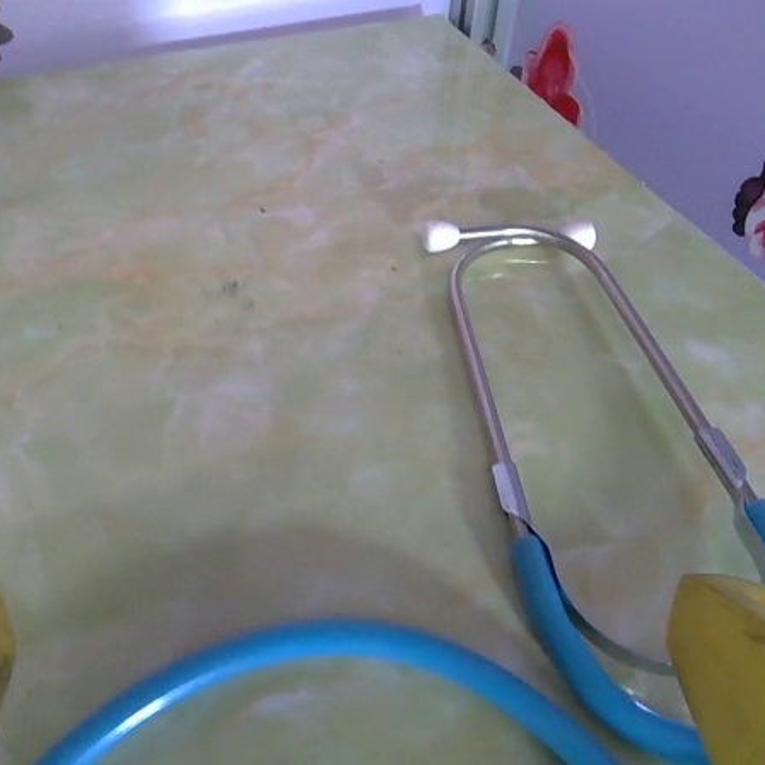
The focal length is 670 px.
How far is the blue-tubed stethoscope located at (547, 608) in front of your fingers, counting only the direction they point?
50mm
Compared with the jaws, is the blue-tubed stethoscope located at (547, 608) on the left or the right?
right
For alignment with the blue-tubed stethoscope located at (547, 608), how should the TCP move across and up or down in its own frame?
51mm to the right / 50mm down
